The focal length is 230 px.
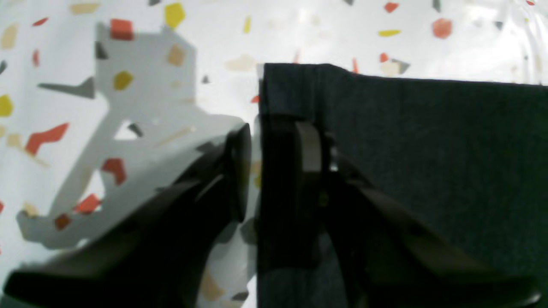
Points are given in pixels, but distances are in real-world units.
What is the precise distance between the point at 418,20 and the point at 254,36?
92mm

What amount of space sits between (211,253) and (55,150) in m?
0.09

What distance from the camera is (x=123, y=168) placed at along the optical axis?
107 mm

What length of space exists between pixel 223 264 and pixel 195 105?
7.8 cm

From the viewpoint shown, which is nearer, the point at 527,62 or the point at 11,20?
the point at 11,20

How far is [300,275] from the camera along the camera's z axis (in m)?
0.11

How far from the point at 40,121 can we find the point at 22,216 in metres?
0.04

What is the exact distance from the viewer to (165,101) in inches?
4.32

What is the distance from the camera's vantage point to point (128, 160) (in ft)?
0.35

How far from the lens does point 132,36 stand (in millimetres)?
108

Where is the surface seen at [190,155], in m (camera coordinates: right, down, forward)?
(-0.042, -0.001, 0.111)

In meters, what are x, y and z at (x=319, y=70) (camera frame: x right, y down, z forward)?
(0.021, -0.044, 0.118)

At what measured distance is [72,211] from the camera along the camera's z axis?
10.3 centimetres

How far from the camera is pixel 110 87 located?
0.11 m

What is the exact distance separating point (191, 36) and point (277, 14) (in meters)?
0.04

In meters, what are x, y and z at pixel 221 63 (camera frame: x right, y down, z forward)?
(-0.028, -0.046, 0.114)

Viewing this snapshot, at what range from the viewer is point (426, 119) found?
12.6 cm

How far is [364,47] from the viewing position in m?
0.12

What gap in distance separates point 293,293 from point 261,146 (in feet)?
0.23
